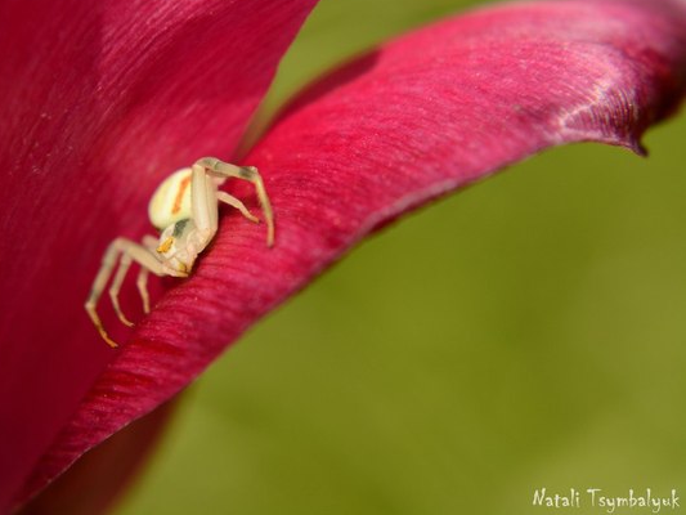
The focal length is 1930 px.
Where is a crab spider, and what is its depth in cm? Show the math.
Location: (176, 232)
Endpoints: (88, 312), (254, 168)
Apparent size = √((254 − 88)² + (312 − 168)²) = 220 px
Real size ≈ 1.5 cm
Distance from the camera = focal length × real size / apparent size = 1930 × 1.5 / 220 = 13.2 cm
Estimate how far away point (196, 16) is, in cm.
12.7
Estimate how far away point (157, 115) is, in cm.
13.2
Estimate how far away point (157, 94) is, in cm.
13.0
